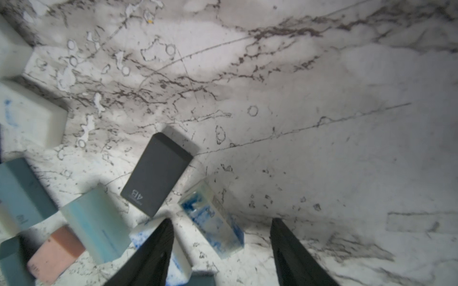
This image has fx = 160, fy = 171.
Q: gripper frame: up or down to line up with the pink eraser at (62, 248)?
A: It's down.
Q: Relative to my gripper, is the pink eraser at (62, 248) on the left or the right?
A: The pink eraser at (62, 248)? left.
